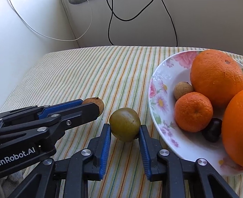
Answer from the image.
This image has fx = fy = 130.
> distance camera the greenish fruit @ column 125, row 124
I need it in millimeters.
The depth is 111 mm.
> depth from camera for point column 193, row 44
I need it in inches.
Close to 15.0 in.
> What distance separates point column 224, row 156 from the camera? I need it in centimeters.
Maybe 8.0 cm.
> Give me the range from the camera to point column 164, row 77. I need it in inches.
Roughly 6.0 in.
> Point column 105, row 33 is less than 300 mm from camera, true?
no
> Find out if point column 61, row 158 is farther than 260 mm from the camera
no
